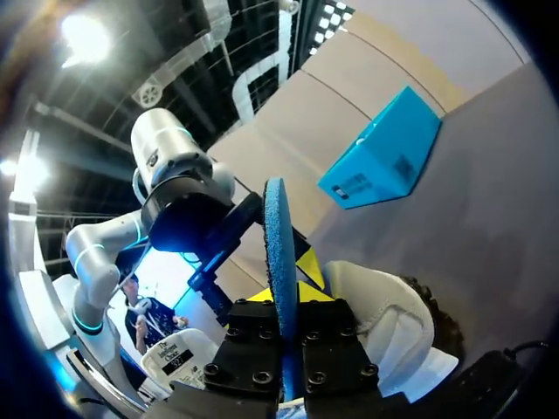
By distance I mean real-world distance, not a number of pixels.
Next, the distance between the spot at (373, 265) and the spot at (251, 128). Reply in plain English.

From the spot at (373, 265) to the spot at (251, 128) it is 190 cm.

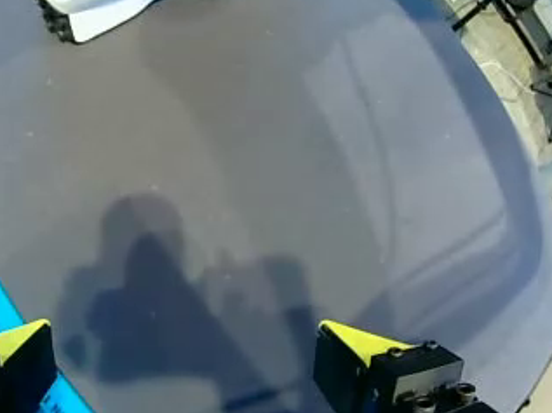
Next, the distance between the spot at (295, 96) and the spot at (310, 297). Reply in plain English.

From the spot at (295, 96) to the spot at (310, 297) it is 19 cm.

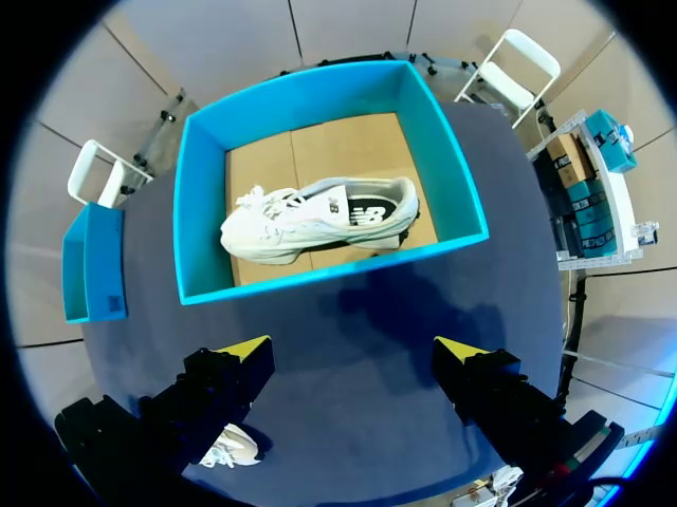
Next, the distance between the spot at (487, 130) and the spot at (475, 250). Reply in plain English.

From the spot at (487, 130) to the spot at (475, 250) it is 29 cm.

